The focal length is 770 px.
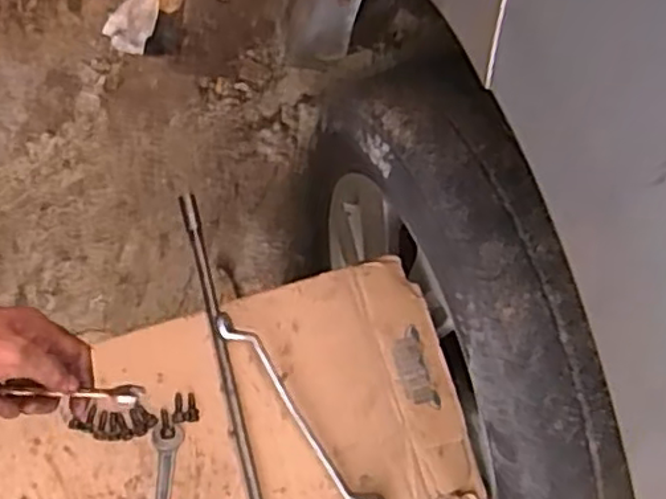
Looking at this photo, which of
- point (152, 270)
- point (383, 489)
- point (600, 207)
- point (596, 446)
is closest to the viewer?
point (596, 446)

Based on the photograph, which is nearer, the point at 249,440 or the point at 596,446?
the point at 596,446

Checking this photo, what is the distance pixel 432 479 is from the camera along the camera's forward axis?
23.96 inches

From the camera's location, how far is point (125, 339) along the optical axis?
60.5cm

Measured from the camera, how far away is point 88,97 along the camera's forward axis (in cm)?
108.5

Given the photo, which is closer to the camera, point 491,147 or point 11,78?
point 491,147

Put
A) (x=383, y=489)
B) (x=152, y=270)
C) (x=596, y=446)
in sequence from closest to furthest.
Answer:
(x=596, y=446) < (x=383, y=489) < (x=152, y=270)

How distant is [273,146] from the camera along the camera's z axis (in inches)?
44.01

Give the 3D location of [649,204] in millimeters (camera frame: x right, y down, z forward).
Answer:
(303, -43, 780)

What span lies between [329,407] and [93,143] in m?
0.64

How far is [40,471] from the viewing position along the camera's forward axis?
0.58 m

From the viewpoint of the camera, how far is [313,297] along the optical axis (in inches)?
24.88

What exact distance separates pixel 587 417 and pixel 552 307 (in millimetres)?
79

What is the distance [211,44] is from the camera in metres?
1.12

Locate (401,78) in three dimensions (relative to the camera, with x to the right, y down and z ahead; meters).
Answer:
(0.060, -0.153, 0.705)

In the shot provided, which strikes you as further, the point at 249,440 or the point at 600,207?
the point at 600,207

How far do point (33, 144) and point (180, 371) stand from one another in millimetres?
606

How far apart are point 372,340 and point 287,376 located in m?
0.07

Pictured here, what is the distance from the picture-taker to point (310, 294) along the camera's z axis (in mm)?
631

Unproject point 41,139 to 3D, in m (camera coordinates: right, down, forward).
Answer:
(-0.418, -0.158, 1.072)

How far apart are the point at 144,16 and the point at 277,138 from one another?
26.7cm

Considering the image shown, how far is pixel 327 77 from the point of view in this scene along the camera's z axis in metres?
1.13

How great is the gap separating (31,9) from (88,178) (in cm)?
27.2
